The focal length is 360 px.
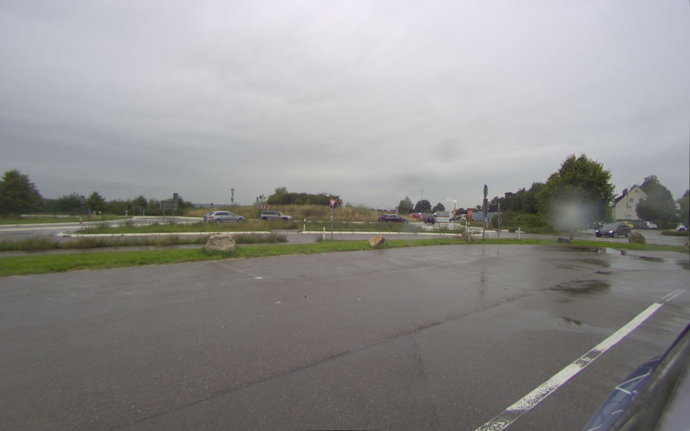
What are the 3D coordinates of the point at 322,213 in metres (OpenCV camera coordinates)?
(-2.74, 0.33, 53.67)

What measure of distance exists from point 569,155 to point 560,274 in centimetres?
1864

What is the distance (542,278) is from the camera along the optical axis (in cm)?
808

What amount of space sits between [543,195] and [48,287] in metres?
25.6

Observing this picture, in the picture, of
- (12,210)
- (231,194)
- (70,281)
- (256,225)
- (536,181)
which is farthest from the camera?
(536,181)

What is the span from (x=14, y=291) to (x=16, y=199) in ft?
153

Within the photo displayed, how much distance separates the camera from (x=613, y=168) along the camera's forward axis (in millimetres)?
21641

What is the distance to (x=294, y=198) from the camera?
6737cm

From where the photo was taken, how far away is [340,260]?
32.7 ft

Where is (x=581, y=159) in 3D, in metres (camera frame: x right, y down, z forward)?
(15.66, -3.23, 23.18)

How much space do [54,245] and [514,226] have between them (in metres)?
47.2

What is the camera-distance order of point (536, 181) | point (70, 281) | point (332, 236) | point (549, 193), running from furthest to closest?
point (536, 181) → point (332, 236) → point (549, 193) → point (70, 281)

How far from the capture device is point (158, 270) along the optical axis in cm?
778

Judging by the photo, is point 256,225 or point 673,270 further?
point 256,225

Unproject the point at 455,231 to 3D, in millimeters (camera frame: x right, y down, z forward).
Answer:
(11663, 1915, 36196)

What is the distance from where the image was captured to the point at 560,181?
75.2ft

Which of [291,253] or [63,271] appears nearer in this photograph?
[63,271]

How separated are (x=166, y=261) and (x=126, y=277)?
203cm

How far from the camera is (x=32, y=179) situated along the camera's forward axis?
41850 millimetres

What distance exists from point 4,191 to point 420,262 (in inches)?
1970

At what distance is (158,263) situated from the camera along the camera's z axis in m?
8.84

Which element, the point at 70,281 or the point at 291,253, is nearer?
the point at 70,281

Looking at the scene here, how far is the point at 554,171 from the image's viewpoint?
80.3ft
